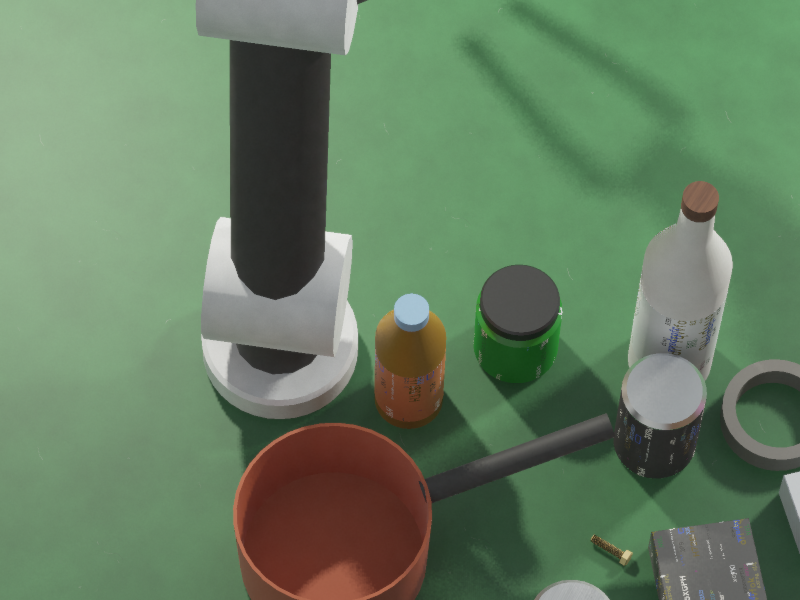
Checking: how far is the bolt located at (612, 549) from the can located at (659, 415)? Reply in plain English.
My estimate is 0.14 m.
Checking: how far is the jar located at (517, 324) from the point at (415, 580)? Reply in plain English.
My estimate is 0.25 m.
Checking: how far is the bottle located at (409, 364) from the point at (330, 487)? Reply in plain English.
My estimate is 0.15 m.
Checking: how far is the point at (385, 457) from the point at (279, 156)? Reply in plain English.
My estimate is 0.33 m.
